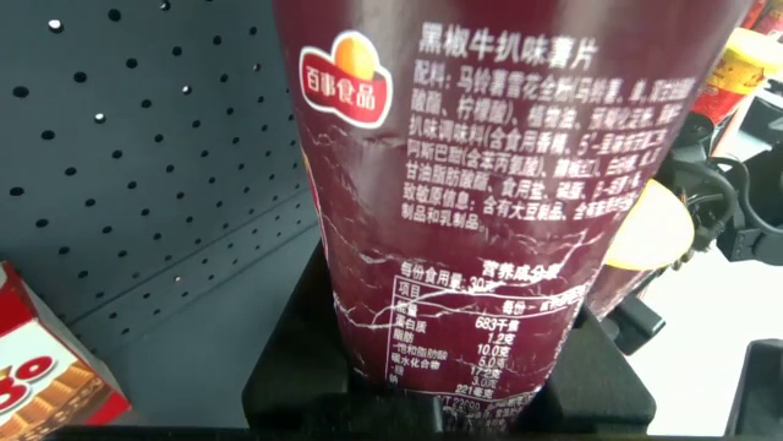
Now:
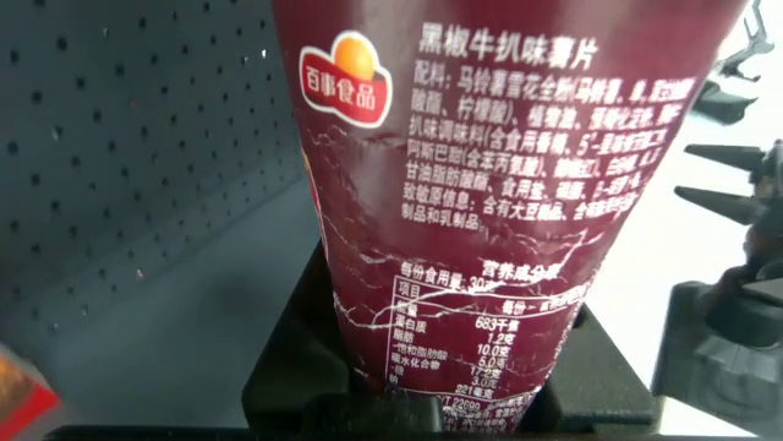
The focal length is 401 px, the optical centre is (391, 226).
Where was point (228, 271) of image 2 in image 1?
[270, 298]
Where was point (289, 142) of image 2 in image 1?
hidden
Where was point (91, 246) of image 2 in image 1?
[139, 270]
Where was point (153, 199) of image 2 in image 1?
[205, 222]
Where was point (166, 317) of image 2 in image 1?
[206, 346]
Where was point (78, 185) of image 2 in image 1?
[136, 209]
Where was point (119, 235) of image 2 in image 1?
[167, 259]
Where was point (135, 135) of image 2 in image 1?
[197, 158]
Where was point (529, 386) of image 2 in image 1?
on the gripper
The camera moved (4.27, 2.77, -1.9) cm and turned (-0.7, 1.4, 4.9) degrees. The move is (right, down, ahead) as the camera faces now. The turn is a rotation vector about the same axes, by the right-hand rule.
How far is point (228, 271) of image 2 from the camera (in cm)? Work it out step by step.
Match in image 1: (270, 298)
Lens distortion: small
With the camera's turn undone = (270, 298) rotated by (0.7, -1.4, -4.9) degrees = (266, 304)
Parallax in x = 266 - 228 = 38 px
Pixels from centre = 266 - 391 = -125 px
Depth = (focal length * move right - pixels from centre * move ahead) / parallax = (401 * 4.27 - (-125) * (-1.9)) / 38 = (1712.27 - 237.5) / 38 = 1474.77 / 38 = 38.8 cm
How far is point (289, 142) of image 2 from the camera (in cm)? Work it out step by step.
Match in image 1: hidden, so can't triangulate
Estimated depth ~ 41.8 cm
